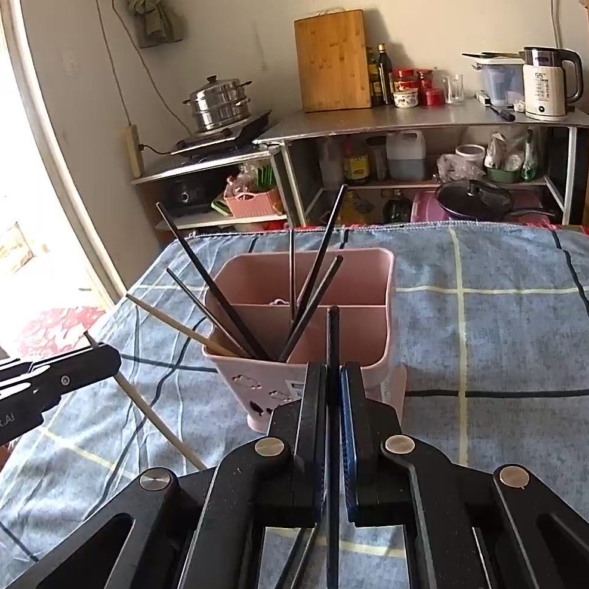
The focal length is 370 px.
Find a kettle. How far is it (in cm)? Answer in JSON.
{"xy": [545, 78], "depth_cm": 85.6}
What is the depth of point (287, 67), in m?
1.466
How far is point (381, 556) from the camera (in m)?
0.215
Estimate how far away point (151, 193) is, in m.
1.546
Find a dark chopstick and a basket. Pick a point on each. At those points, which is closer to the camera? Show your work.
Dark chopstick: at (336, 264), depth ≈ 27.3 cm
Basket: at (246, 204), depth ≈ 139.9 cm
Comparison: 27.3 < 139.9
Closer: dark chopstick
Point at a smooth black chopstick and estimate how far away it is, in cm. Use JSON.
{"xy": [227, 332], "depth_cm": 29.7}
